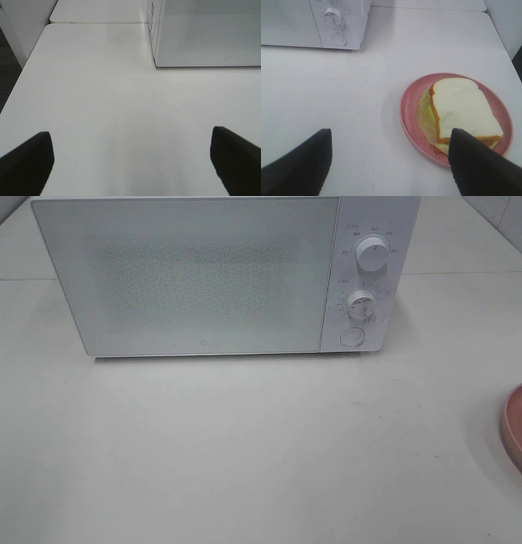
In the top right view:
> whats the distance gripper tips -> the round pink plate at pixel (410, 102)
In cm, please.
About 30.5 cm from the round pink plate at pixel (410, 102).
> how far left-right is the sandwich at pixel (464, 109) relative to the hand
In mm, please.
Around 133 mm to the right.
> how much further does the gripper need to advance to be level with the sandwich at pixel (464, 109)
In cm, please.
Approx. 22.2 cm.
